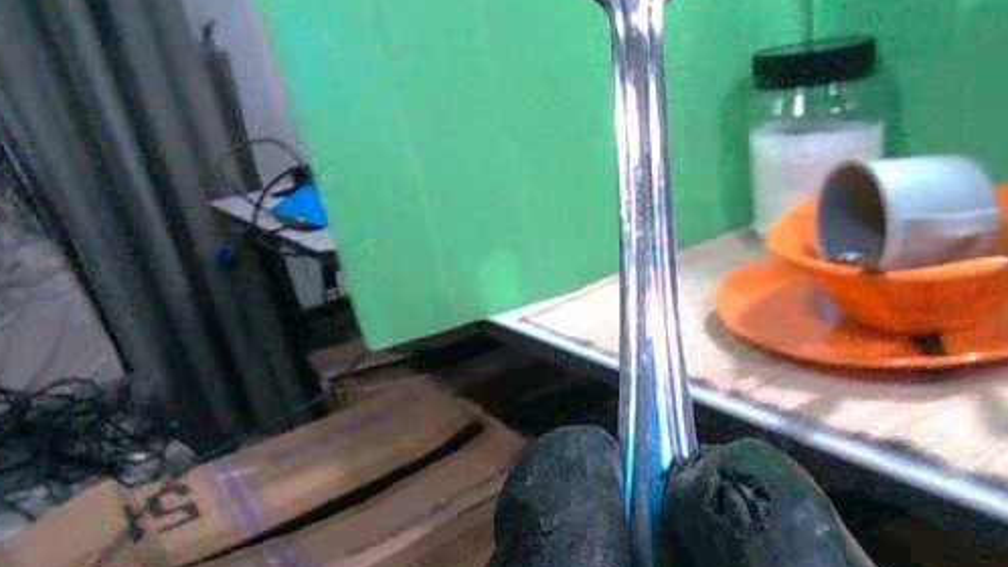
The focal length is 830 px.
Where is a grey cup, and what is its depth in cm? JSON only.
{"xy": [924, 211], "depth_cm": 46.5}
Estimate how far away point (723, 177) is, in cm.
71.5
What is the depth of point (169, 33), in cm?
125.0
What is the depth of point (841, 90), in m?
0.621
